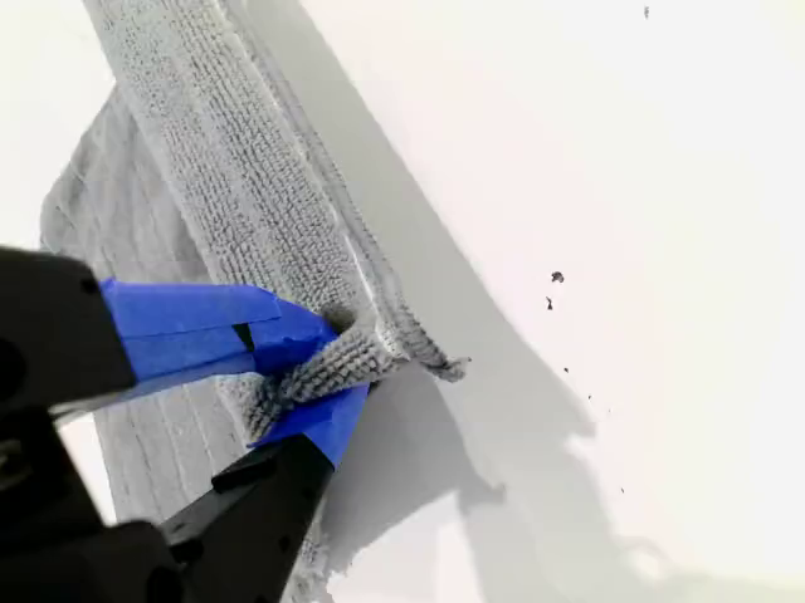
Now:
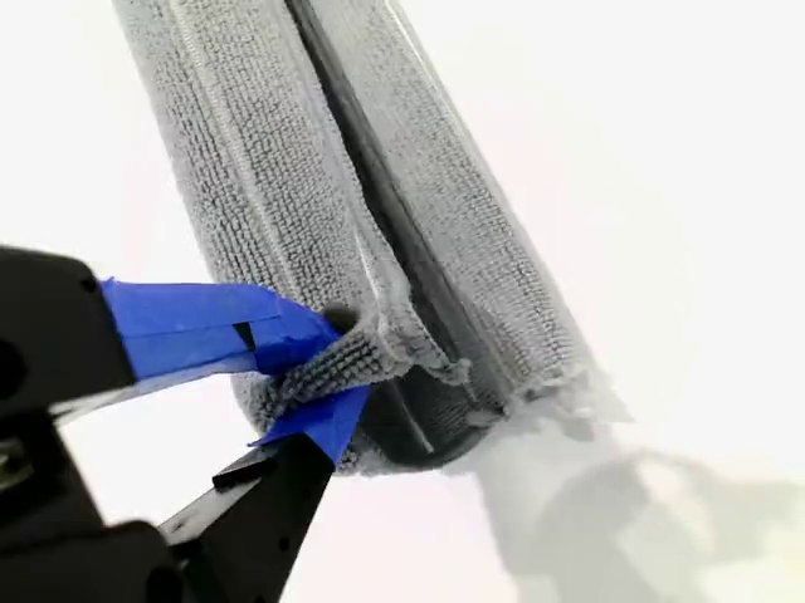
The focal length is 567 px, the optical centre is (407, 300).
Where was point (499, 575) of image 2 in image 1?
out of view
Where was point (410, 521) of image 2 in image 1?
out of view
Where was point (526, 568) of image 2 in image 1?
out of view
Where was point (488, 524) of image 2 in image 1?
out of view
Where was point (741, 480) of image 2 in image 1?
out of view
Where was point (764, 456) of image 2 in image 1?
out of view
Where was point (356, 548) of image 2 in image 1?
out of view
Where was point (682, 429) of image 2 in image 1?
out of view
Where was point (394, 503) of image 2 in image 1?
out of view
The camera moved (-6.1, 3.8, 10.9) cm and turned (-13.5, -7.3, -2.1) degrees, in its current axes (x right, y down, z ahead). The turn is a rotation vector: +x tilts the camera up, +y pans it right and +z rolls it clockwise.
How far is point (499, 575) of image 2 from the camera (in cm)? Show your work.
Match in image 1: out of view, so can't triangulate
Depth by eye: about 17.3 cm
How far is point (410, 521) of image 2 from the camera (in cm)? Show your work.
Match in image 1: out of view, so can't triangulate
Depth by eye: about 19.1 cm
